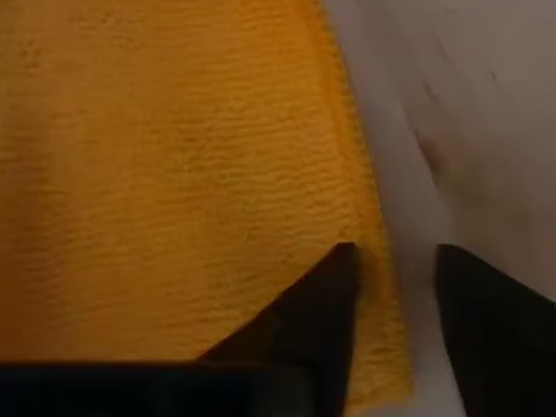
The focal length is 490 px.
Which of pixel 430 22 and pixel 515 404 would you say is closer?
pixel 515 404

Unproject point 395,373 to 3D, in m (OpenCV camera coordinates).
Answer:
(0.025, 0.034, 0.101)

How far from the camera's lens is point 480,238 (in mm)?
94

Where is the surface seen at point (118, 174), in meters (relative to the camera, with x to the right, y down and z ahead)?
(-0.032, -0.007, 0.108)

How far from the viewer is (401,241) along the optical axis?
9.8 centimetres

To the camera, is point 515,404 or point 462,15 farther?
point 462,15

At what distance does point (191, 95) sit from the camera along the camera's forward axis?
10.4 centimetres

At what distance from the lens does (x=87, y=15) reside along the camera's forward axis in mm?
105

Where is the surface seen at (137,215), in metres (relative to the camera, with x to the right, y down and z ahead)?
(-0.028, 0.001, 0.108)

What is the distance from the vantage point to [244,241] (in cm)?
10.5

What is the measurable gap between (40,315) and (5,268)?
12mm

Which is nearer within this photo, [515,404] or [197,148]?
[515,404]

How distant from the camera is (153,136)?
10.6 cm

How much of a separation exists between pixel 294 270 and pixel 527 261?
4.8cm

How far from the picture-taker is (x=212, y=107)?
4.07 inches

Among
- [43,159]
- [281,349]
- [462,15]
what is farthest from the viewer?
[43,159]

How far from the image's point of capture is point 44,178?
0.110 metres

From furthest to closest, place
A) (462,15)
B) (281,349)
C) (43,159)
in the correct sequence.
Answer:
(43,159), (462,15), (281,349)

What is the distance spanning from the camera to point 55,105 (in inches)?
4.26

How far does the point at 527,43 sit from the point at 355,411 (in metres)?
0.083

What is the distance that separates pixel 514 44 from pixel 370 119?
32mm

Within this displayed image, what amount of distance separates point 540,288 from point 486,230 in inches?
0.65
